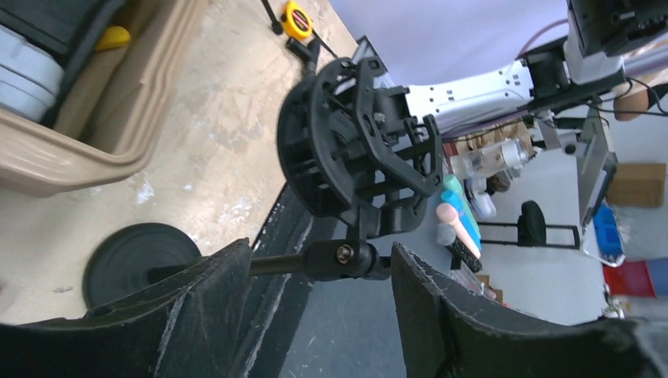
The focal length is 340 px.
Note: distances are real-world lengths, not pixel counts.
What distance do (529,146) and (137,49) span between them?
0.840 m

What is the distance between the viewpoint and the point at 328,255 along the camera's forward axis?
0.169 meters

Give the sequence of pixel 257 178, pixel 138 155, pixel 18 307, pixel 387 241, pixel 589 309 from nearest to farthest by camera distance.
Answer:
pixel 138 155 → pixel 18 307 → pixel 257 178 → pixel 387 241 → pixel 589 309

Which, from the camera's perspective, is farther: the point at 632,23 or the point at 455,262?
the point at 455,262

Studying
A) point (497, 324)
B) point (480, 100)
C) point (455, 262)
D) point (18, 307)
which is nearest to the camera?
point (497, 324)

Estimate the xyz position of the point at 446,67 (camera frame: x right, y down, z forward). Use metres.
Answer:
(0.242, -0.282, 0.762)

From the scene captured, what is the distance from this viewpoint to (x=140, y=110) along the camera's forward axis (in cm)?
20.7

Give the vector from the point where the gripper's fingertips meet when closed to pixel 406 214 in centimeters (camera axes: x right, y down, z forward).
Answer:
(4.5, -1.2, 4.1)

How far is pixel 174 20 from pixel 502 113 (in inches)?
19.77

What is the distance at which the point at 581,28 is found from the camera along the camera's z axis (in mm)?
306

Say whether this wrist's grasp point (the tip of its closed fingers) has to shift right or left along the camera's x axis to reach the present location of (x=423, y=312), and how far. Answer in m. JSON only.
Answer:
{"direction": "right", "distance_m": 0.031}

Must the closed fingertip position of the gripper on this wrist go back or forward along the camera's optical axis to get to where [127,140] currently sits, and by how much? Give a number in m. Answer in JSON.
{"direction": "forward", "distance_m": 0.049}

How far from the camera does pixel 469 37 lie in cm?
69.7

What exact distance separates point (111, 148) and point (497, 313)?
0.721 ft

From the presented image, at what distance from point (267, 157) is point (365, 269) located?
354 mm

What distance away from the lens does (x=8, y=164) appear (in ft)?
0.499

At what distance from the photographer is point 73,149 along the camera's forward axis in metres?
0.169

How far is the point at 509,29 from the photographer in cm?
66.3

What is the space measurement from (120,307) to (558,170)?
3.105 meters

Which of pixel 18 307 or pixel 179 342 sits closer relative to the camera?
pixel 179 342

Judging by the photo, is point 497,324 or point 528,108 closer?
point 497,324

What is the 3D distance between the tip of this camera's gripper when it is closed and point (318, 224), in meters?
0.383

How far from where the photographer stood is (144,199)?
0.352 meters

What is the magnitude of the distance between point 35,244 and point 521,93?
0.603 meters

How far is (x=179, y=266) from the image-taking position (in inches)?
13.24

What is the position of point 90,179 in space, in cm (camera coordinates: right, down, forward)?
(-12.9, -0.7, 17.4)

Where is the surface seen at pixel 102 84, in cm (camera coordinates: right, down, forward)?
(-23.5, -10.6, 33.2)
